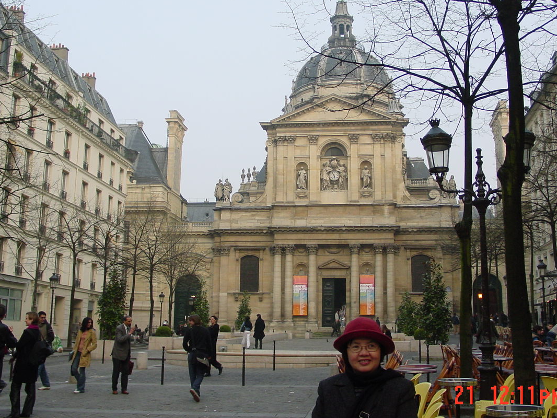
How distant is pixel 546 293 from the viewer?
151 feet

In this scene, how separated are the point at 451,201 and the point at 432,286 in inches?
1162

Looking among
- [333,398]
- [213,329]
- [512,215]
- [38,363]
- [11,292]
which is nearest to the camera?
[333,398]

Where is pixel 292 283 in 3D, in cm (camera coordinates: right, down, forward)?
(112, 581, 5063)

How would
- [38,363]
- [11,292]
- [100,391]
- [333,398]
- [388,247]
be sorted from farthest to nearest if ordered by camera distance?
1. [388,247]
2. [11,292]
3. [100,391]
4. [38,363]
5. [333,398]

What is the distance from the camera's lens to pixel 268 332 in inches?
1914

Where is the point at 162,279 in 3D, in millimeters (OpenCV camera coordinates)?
(-9952, 6083, 56171)

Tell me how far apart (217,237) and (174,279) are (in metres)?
4.90

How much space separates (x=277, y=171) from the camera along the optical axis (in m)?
52.3

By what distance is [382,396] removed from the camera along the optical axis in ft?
12.3

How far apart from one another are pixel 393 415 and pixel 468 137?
9275mm

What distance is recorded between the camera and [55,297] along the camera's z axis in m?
38.7

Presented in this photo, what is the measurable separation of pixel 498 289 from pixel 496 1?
50.9 m

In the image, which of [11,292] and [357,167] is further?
[357,167]

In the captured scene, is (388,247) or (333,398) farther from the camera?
(388,247)

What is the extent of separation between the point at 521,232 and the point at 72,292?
1111 inches

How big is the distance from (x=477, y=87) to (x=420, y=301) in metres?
38.2

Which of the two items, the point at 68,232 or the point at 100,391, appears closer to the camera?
the point at 100,391

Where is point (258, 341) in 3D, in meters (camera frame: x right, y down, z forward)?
(-0.95, 6.46, 31.80)

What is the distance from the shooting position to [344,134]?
171 feet

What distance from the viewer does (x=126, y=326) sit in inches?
575

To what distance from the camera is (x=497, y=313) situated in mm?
55177

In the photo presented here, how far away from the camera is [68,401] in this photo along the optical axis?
42.8 ft
